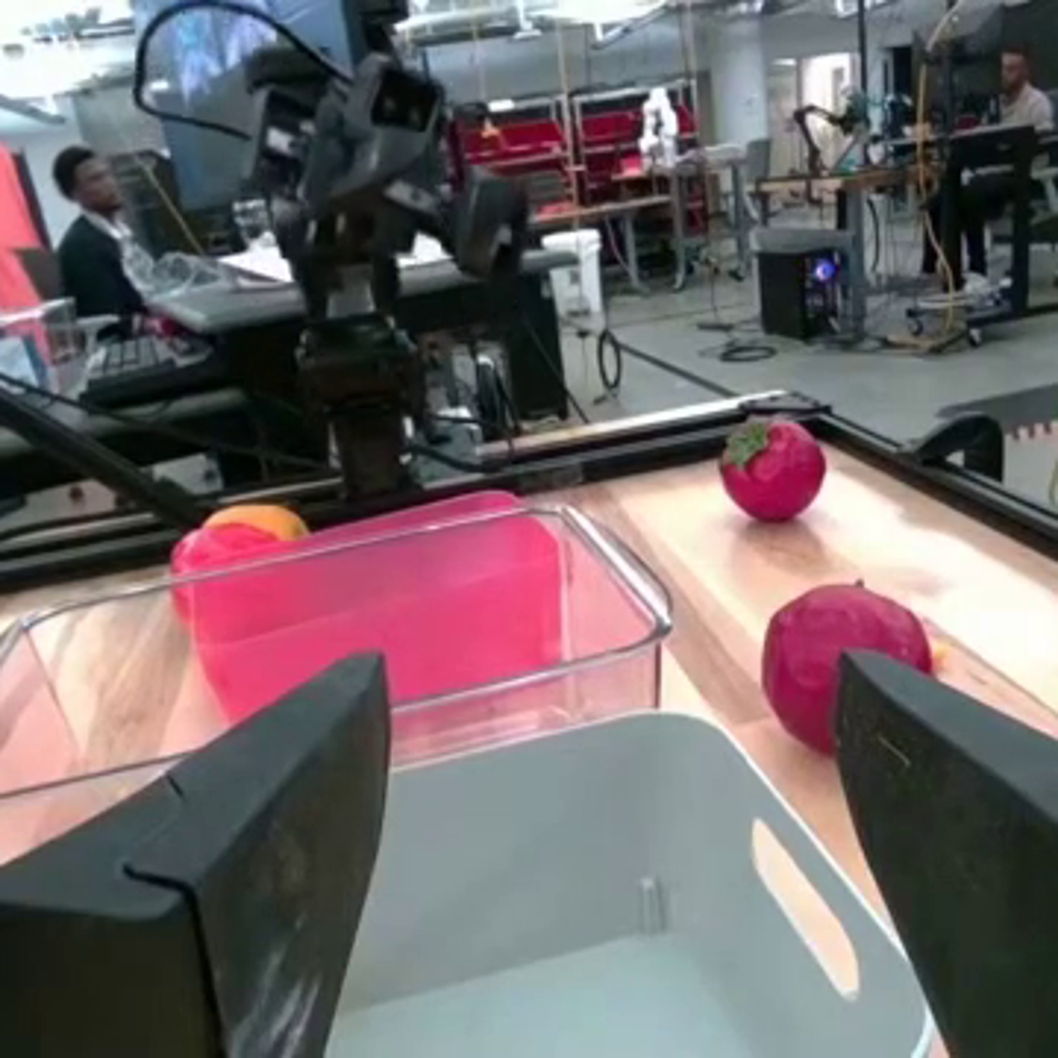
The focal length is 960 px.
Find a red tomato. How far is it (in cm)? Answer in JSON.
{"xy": [777, 456], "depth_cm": 61.0}
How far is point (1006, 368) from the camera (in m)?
3.943
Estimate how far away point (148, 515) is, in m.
0.786
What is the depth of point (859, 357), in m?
4.465
